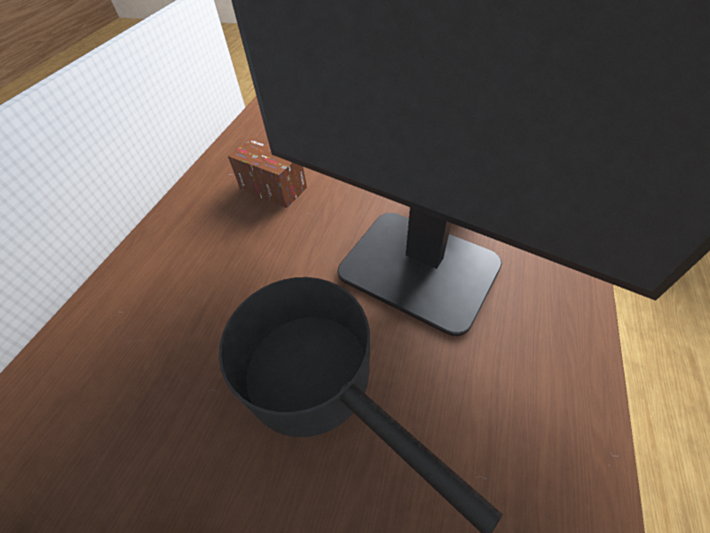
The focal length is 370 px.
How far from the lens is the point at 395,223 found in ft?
2.097

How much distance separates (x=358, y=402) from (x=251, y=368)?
0.190 meters

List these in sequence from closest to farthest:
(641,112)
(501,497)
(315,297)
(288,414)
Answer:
(641,112), (288,414), (501,497), (315,297)

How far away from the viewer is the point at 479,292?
544 millimetres

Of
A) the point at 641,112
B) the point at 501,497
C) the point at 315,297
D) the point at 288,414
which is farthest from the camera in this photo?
the point at 315,297

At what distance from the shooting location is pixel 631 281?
1.285 ft

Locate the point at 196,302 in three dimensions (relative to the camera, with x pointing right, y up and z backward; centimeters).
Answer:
(-24.3, -5.5, -56.9)

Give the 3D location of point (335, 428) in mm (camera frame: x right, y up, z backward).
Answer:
(-24, -195, -446)

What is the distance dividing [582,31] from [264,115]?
0.397m

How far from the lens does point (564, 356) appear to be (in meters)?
0.488

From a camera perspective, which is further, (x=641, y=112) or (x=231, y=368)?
(x=231, y=368)

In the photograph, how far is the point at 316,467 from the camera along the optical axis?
421mm

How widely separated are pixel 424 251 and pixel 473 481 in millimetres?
302

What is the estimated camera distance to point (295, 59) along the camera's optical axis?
1.419 ft

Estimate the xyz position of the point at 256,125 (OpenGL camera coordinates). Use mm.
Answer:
(-230, 331, -872)

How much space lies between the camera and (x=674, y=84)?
0.265 m

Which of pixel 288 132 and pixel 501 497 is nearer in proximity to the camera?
pixel 501 497

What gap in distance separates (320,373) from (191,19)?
93.6 cm

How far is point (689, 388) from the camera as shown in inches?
45.01

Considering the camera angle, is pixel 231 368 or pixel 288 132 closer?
pixel 231 368

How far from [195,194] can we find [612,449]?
0.760 metres

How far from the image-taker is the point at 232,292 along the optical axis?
1.894ft

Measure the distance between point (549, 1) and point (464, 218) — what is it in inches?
9.07
